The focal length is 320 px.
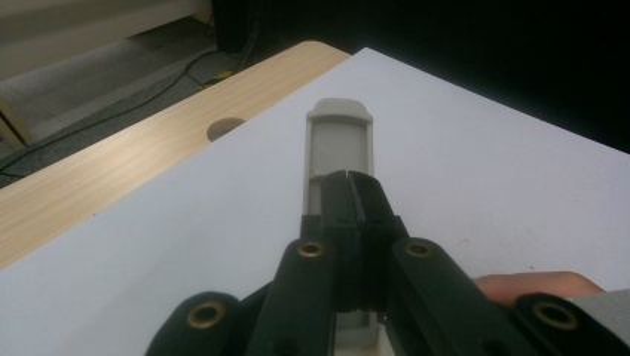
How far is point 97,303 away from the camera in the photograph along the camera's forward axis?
0.211 metres

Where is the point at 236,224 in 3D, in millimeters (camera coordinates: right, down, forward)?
(-63, 37, 260)

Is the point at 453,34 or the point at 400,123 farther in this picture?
the point at 453,34

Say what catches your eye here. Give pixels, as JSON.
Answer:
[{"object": "flat grey plastic bar", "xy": [339, 137]}]

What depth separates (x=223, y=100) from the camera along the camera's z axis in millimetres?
406

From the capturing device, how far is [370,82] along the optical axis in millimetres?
423

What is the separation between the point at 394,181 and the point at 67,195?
302 millimetres

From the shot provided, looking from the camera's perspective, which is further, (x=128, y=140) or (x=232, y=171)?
(x=128, y=140)

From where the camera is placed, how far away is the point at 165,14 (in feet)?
4.728

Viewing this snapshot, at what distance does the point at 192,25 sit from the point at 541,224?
210.9 centimetres

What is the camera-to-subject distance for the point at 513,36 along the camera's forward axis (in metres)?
0.541

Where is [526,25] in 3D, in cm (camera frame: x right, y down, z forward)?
(34.7, -25.1, 52.5)

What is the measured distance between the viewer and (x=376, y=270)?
0.083 m

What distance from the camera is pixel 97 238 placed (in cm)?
24.1

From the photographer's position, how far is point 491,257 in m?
0.259

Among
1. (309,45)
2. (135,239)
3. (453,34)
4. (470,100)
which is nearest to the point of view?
(135,239)

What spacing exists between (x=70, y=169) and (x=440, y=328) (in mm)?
367

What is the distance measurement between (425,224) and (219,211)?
17.4 cm
